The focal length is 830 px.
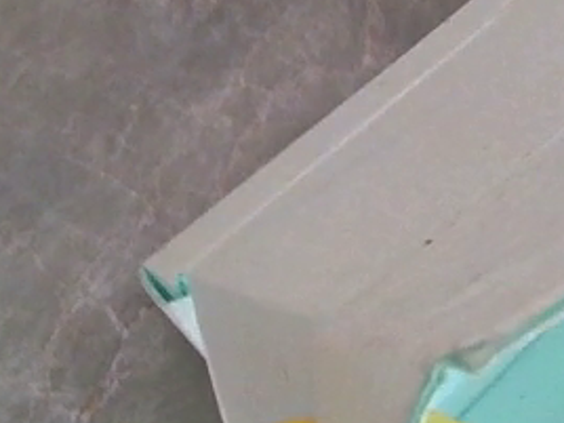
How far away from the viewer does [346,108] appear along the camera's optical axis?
0.848ft

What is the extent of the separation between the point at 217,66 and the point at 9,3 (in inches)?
2.60

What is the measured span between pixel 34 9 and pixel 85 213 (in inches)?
2.58

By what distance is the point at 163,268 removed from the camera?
241 mm

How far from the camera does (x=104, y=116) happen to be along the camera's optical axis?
9.94 inches

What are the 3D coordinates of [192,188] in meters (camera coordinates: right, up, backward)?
(-0.027, 0.007, -0.254)

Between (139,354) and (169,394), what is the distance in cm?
1.4

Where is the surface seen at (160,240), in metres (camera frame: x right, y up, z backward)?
(-0.036, -0.008, -0.250)

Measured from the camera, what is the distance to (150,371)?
0.244 m

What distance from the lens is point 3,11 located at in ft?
0.826

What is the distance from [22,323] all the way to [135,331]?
0.103 ft

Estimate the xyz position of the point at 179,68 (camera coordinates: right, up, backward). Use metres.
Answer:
(-0.032, 0.045, -0.259)

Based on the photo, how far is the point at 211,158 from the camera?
0.257 metres

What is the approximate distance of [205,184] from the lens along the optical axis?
0.255m

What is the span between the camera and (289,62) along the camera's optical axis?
26.6 centimetres

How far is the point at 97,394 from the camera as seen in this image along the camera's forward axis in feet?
0.790
